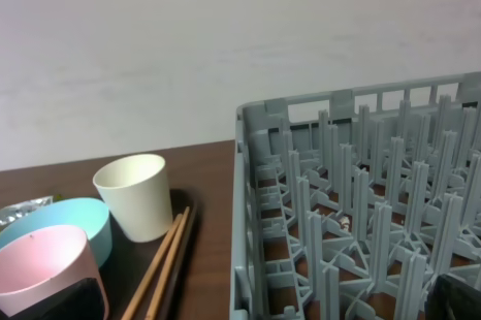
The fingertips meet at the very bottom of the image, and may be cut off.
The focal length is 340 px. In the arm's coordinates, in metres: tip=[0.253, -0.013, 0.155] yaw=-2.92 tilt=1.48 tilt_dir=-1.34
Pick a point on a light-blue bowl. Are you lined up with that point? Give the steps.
Light-blue bowl: pixel (83, 212)
Where the gripper would land if lowered vertically: below the image
Offset right in the image ~ -0.226 m
Offset up in the image ~ 0.255 m
Image right, in the arm's axes = (cos(yaw), sin(yaw)) = (cos(-2.92), sin(-2.92)) = (-0.976, -0.220)
Image up, in the arm's axes = (-sin(yaw), cos(yaw)) = (0.220, -0.976)
Move = offset right * image right + offset up * image up = -0.226 * (-0.976, -0.220) + 0.255 * (0.220, -0.976) = (0.277, -0.199) m
Target = tip + move = (0.253, -0.013) + (0.277, -0.199) = (0.530, -0.212) m
Distance to move = sqrt(0.277**2 + (-0.199)**2) = 0.341 m
Lined up (within 0.02 m)? 0.341 >= 0.02, so no
